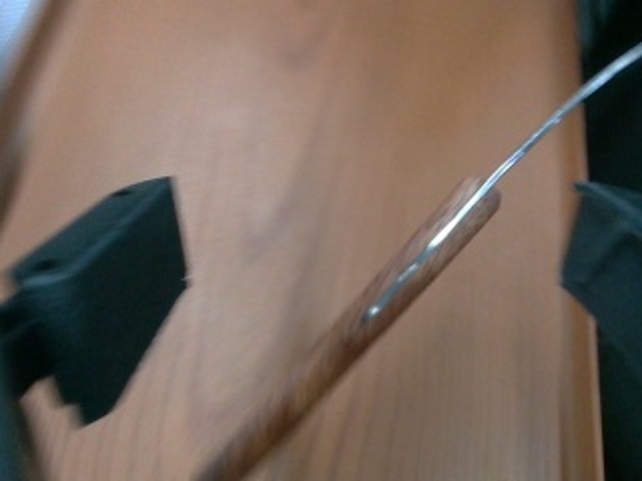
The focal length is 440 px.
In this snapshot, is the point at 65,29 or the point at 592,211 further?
the point at 65,29

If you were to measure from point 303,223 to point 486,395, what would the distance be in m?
0.104

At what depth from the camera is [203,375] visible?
0.172m

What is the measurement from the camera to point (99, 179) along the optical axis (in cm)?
19.6

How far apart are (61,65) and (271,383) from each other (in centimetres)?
17.9

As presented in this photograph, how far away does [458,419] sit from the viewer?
0.168 meters

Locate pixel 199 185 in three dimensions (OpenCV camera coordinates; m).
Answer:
(-0.053, -0.024, 0.196)

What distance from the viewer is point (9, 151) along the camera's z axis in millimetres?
198

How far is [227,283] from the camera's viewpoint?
18.3 centimetres

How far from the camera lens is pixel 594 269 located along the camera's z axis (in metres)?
0.078

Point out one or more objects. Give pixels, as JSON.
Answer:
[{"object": "brown handle", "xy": [392, 287]}]

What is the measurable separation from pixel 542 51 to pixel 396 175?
111 millimetres

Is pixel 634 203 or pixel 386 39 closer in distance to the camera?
pixel 634 203

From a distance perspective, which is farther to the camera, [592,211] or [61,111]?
[61,111]

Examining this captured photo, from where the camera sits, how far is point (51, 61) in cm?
21.3

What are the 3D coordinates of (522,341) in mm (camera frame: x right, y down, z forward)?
(85, 42, 177)

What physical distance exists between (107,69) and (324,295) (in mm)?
151

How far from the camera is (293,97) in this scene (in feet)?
0.693
